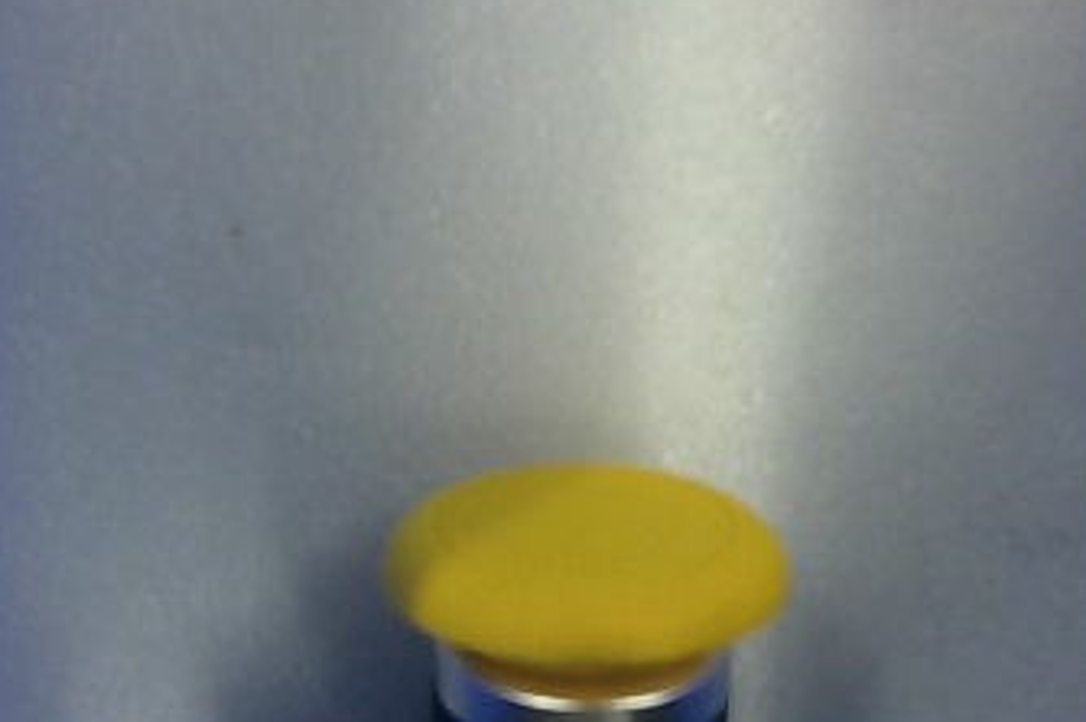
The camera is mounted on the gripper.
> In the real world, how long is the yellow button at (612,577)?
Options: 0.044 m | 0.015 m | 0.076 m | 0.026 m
0.044 m
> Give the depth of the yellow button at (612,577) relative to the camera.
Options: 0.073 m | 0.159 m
0.159 m
